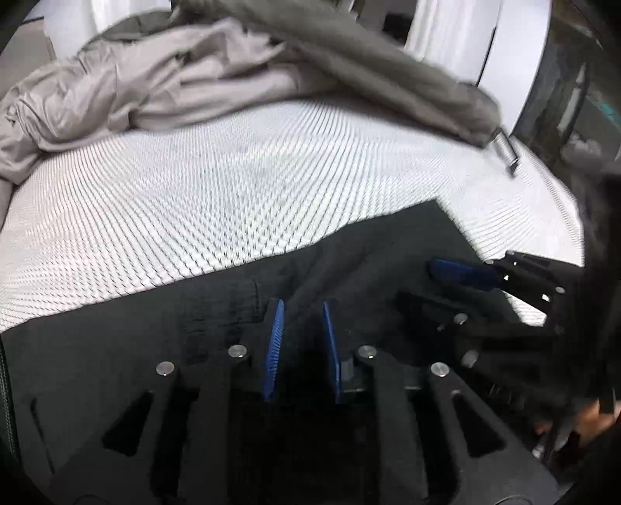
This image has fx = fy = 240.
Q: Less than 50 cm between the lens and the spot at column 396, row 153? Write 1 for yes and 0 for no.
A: 1
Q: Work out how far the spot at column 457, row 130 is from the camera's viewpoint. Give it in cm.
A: about 42.5 cm
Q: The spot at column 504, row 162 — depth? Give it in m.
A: about 0.459 m
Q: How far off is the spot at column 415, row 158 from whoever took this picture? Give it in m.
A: about 0.368 m
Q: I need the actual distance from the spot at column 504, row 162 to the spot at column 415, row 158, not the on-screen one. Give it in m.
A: about 0.374 m
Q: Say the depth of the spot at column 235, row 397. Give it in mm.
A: about 62 mm
